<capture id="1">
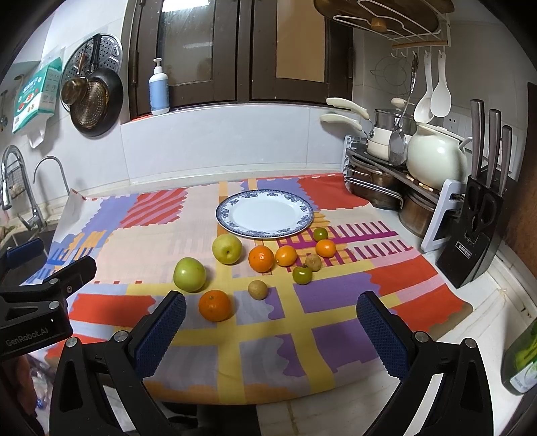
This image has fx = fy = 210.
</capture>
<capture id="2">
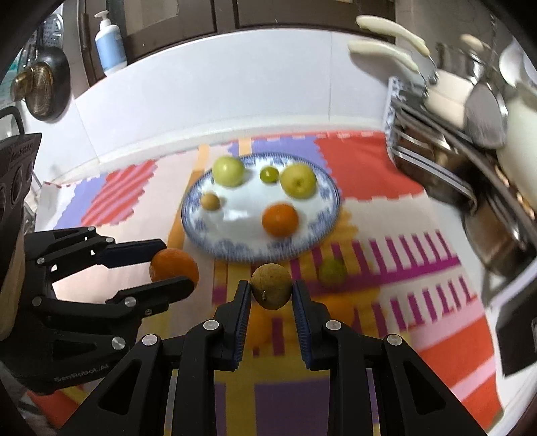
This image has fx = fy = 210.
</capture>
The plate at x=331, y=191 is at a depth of 11.0 inches.
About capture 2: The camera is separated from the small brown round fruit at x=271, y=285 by 4.5 inches.
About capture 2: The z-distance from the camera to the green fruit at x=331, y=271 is 7.5 inches.
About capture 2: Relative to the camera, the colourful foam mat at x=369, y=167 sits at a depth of 13.0 inches.
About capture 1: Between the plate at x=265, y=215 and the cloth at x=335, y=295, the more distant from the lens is the plate.
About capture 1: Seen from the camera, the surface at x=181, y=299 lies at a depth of 3.9 inches.
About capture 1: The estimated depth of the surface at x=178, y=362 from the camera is 7.3 inches.
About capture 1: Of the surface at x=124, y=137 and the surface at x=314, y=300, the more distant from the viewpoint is the surface at x=124, y=137.
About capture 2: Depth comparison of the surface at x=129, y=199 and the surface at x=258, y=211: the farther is the surface at x=129, y=199.
